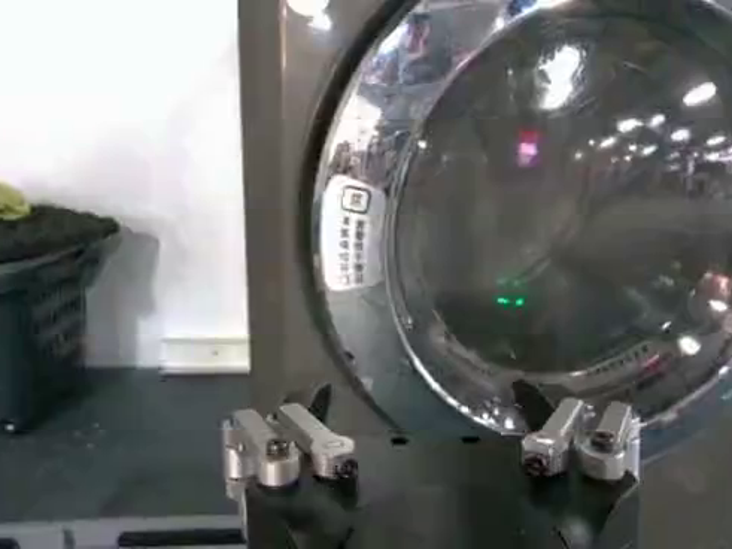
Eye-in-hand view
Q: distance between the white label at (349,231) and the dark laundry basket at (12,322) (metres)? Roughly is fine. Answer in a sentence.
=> As the crow flies, the white label at (349,231) to the dark laundry basket at (12,322) is 0.81 metres.
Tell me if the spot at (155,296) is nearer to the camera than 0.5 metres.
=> Nope
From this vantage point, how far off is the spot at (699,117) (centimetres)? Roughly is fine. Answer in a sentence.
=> The spot at (699,117) lies at roughly 47 centimetres from the camera.
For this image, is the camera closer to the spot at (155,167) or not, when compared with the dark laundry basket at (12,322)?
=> Nope
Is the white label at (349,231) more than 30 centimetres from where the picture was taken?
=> Yep
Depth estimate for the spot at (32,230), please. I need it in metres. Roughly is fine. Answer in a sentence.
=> Looking through the camera, the spot at (32,230) is about 0.94 metres away.
